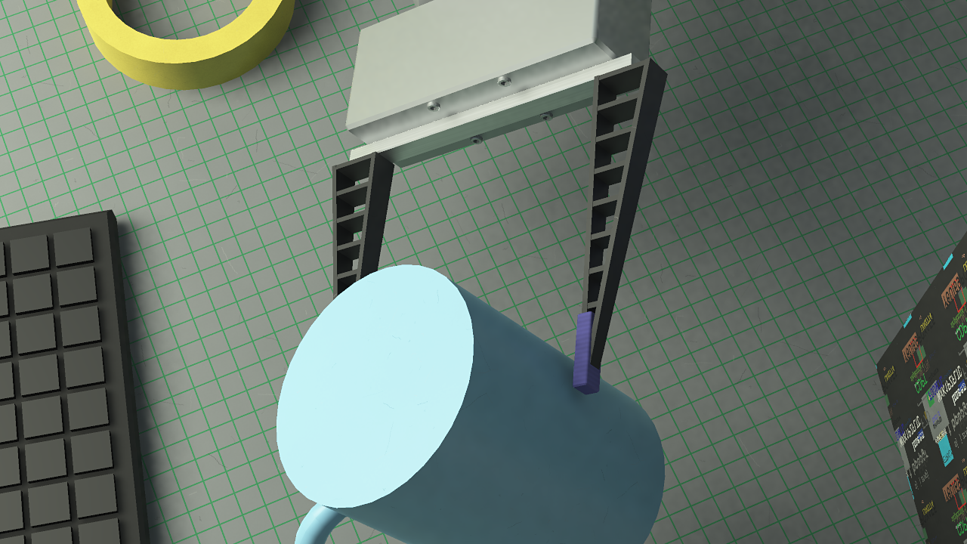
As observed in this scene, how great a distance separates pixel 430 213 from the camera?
0.702 m

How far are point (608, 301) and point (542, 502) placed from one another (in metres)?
0.071

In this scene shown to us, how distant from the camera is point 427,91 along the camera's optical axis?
59.0 cm

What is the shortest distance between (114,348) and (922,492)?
344 millimetres

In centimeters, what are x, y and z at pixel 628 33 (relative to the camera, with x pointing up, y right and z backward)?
(8.7, 5.3, -56.4)

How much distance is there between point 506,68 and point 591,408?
0.135 m

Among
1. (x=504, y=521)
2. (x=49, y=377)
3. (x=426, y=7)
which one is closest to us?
(x=504, y=521)

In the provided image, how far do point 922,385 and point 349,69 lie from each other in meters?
0.301

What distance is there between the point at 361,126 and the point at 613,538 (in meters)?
0.195

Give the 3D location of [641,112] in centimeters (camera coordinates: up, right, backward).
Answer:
(5.5, 5.5, -53.4)

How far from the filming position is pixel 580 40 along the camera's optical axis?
54.8cm

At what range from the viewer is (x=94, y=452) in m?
0.640

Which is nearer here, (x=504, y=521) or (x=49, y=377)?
(x=504, y=521)

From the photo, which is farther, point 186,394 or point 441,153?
point 186,394

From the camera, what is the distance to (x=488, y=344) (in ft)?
1.549

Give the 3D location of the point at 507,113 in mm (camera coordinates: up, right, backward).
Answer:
(60, 9, -581)

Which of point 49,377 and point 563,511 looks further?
point 49,377

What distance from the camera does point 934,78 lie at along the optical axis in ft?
2.398

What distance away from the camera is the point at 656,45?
2.422ft

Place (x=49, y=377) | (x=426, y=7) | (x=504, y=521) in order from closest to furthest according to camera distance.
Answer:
(x=504, y=521)
(x=426, y=7)
(x=49, y=377)

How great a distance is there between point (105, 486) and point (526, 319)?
19.3 cm

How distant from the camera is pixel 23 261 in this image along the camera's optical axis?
0.674 meters

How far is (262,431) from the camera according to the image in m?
0.661
